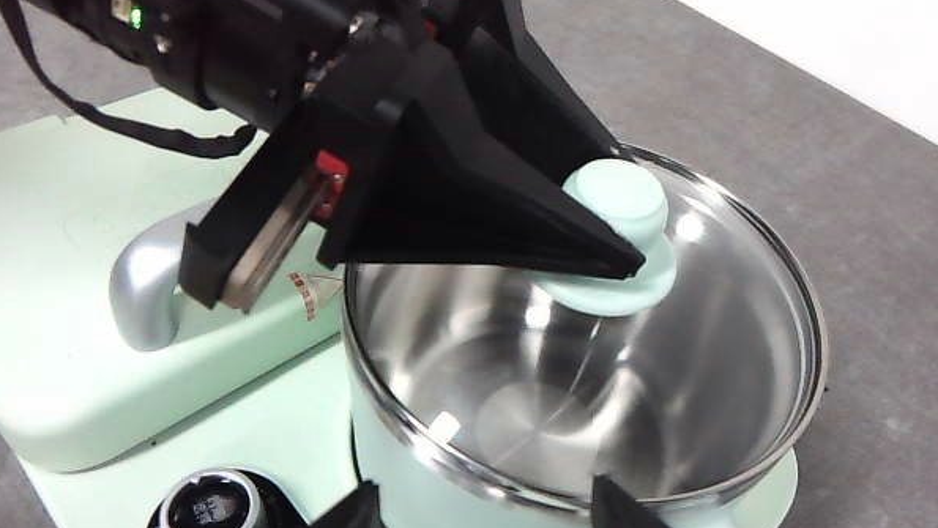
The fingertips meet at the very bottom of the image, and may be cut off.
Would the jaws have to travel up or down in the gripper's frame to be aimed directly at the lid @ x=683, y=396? down
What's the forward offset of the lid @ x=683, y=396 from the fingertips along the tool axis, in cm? 15.2
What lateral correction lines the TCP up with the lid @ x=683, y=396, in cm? right by 7.9
